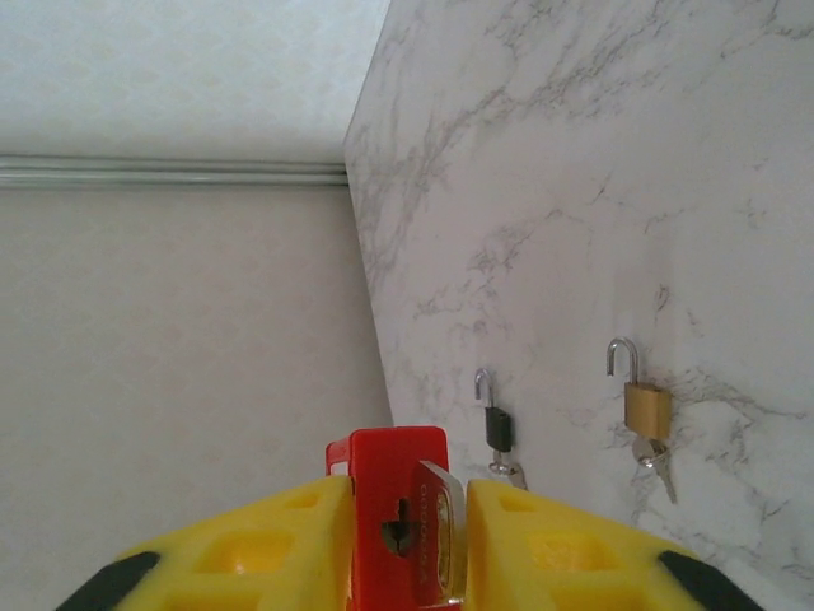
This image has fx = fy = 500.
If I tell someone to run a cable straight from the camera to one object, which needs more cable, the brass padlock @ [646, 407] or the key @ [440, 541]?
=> the brass padlock
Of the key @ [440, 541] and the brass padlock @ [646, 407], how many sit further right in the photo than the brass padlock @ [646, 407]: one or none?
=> none
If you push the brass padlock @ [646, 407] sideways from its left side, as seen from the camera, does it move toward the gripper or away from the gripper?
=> away from the gripper
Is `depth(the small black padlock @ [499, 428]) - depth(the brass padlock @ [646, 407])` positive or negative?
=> positive
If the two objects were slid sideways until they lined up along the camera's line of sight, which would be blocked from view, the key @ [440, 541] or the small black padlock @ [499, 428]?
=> the small black padlock
